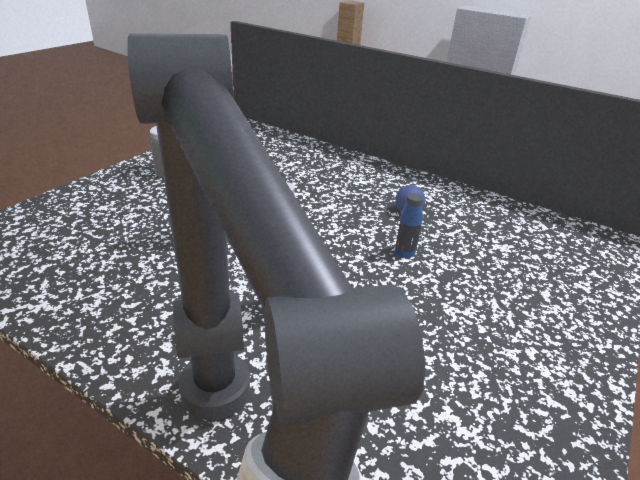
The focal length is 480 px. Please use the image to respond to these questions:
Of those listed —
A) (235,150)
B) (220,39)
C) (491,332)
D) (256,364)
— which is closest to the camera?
(235,150)

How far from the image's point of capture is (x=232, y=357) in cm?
61.5

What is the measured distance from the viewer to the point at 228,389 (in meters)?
0.623

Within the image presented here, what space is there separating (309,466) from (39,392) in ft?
5.002

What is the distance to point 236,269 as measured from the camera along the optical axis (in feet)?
2.914

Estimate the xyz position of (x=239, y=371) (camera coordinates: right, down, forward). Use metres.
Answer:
(-0.109, 0.179, 0.649)

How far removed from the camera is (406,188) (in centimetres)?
105.8

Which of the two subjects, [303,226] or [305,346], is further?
[303,226]

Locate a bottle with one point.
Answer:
[409, 226]

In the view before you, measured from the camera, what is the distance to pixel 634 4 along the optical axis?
221.3cm

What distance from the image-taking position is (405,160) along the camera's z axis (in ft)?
4.252

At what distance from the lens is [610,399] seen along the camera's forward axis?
68.8cm

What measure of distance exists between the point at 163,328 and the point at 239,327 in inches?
9.79

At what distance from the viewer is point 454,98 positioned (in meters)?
1.149

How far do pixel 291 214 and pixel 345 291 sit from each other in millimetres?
62

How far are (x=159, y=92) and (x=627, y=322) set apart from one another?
33.09 inches

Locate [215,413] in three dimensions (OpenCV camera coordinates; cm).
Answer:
(-13.4, 22.3, 61.3)
